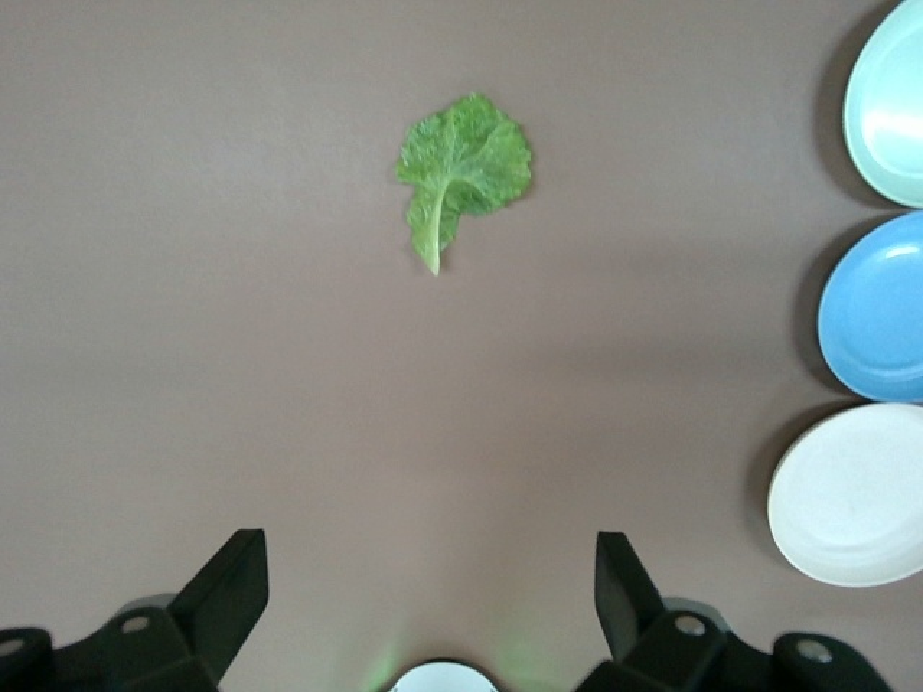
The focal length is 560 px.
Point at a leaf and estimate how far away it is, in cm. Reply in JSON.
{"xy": [466, 157], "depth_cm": 54.1}
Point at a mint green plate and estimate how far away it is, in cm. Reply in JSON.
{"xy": [883, 107], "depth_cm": 52.1}
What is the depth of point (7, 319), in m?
0.61
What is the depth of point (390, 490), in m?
0.65
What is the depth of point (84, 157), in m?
0.56
